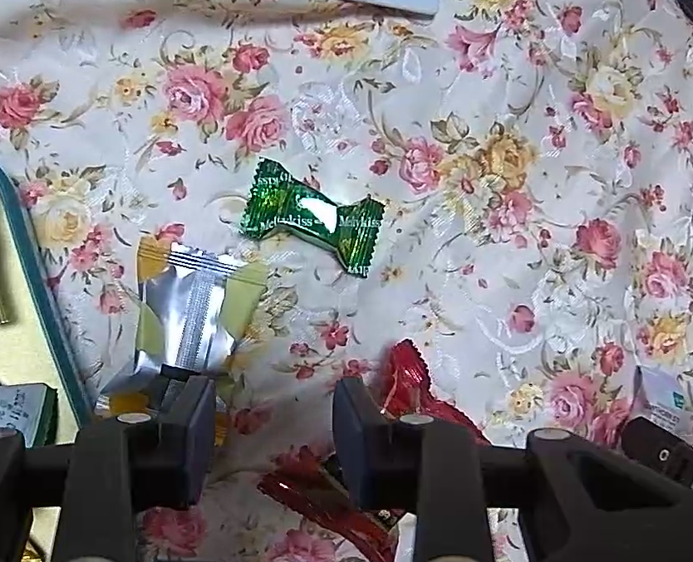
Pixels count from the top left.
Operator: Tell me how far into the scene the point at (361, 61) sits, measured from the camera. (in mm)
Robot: 271 mm
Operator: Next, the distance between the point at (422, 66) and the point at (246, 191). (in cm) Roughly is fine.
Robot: 10 cm
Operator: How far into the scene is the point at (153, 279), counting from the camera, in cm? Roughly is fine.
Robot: 23 cm
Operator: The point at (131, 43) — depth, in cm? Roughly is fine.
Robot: 25 cm
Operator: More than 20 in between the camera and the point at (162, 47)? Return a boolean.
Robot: False
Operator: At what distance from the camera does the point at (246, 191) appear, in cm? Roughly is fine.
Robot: 26 cm
